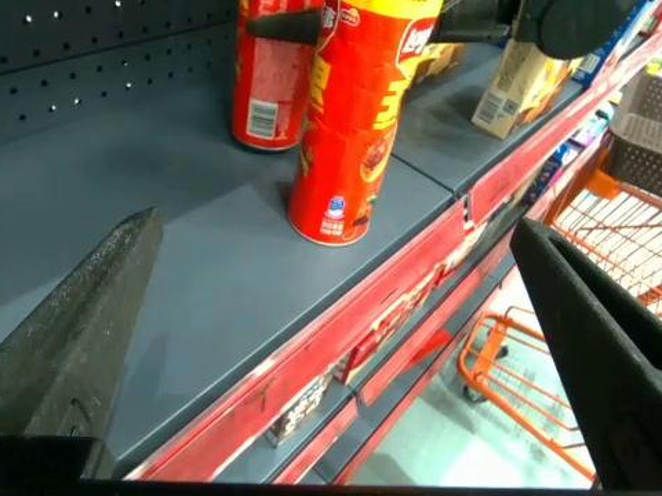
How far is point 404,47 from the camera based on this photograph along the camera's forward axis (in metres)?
0.243

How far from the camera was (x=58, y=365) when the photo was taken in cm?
7.1

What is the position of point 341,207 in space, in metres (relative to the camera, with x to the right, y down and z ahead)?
(0.007, -0.028, 0.317)

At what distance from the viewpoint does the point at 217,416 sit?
240mm

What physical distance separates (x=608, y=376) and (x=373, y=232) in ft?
0.922

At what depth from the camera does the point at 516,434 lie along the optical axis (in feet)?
4.454

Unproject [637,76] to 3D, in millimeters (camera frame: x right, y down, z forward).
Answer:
(653, -366, 1005)

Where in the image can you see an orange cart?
(632,207)

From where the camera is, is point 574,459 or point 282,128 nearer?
point 282,128

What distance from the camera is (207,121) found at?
16.93 inches

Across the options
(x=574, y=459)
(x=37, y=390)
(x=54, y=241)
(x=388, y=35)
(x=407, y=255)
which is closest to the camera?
(x=37, y=390)

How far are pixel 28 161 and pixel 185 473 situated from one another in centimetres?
27.4

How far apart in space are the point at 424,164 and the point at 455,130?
97 mm

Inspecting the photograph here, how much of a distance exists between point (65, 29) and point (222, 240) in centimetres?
21.6

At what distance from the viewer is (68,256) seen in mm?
285

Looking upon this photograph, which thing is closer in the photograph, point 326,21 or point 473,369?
point 326,21

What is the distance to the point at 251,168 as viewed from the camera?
1.280 ft

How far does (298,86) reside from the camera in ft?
1.185
